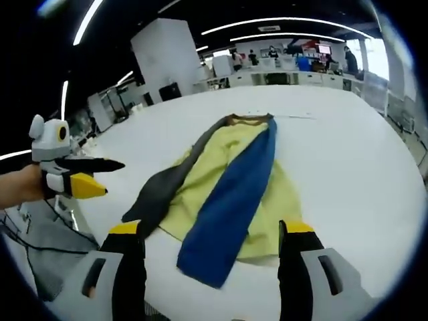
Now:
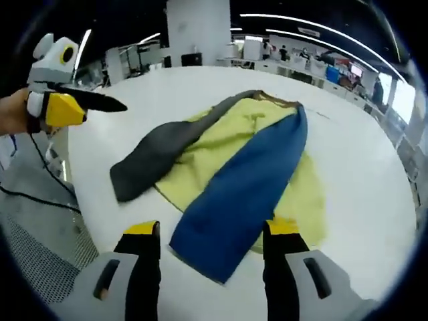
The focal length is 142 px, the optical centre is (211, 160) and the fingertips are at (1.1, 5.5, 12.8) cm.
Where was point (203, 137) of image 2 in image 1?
[187, 179]
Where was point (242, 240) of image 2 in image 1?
[229, 254]
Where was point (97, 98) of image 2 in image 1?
[98, 162]
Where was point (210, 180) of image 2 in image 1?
[198, 213]
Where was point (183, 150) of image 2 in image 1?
[174, 194]
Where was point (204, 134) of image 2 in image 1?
[187, 176]
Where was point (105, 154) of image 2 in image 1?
[114, 206]
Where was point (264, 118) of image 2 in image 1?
[237, 144]
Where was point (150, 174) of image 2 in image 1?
[154, 218]
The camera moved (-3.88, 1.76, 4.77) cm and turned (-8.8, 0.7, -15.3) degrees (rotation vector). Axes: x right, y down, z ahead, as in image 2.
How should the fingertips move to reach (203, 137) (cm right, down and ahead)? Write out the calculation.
Same point in image 1: (187, 179)
Lens distortion: small
With the camera's turn undone = (187, 179) rotated by (8.8, -0.7, 15.3) degrees = (184, 150)
Disparity in x = 184 - 203 = -19 px
Pixels from centre = 184 - 211 = -27 px
Depth = (focal length * move right - pixels from centre * move ahead) / disparity = (142 * (-3.88) - (-27) * 4.77) / (-19) = (-550.96 - (-128.79)) / (-19) = -422.17 / (-19) = 22.2 cm
Right of the camera = (x - centre x) * depth / focal length = (203 - 211) * 22.2 / 142 = -1.3 cm
Down from the camera = (y - centre y) * depth / focal length = (137 - 160) * 22.2 / 142 = -3.6 cm
From the fingertips = (right, down, depth) - fingertips = (-1.3, -3.6, 22.2) - (1.1, 5.5, 12.8) = (-2.4, -9.1, 9.4) cm
Between the fingers? no
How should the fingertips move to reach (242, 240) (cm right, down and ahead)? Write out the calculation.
Same point in image 1: (229, 254)
Lens distortion: too large to triangulate
Estimated depth ~ 12.0 cm
Right of the camera ~ 3.1 cm
Down from the camera ~ 7.8 cm
From the fingertips = (right, down, depth) - fingertips = (3.1, 7.8, 12.0) - (1.1, 5.5, 12.8) = (2.0, 2.3, -0.8) cm
Between the fingers? no
